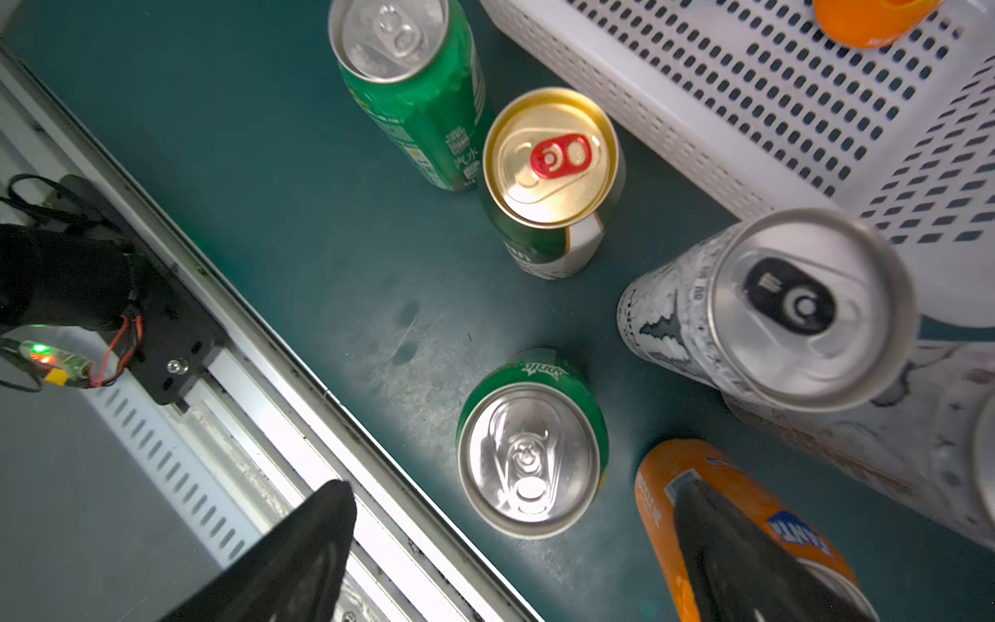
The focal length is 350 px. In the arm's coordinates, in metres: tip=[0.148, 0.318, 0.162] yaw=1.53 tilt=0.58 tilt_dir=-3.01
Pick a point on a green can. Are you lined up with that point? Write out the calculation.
Green can: pixel (530, 460)
Where the gripper would land: (520, 459)
Error right in the picture ≈ 0.004 m
Error up in the picture ≈ -0.001 m
Picture right, in the arm's axes = (cos(yaw), sin(yaw)) = (cos(1.53), sin(1.53)) = (0.041, 0.999)
Picture up, in the arm's axes = (-sin(yaw), cos(yaw)) = (-0.999, 0.041)
Move = error right · picture right + error up · picture up = 0.004 · (0.041, 0.999) + (-0.001) · (-0.999, 0.041) = (0.001, 0.004) m
Goal = tip + move = (0.148, 0.318) + (0.001, 0.004) = (0.149, 0.322) m
Distance to move = √(0.001² + 0.004²) = 0.004 m
Lined up (within 0.02 m)? 0.004 < 0.02, so yes
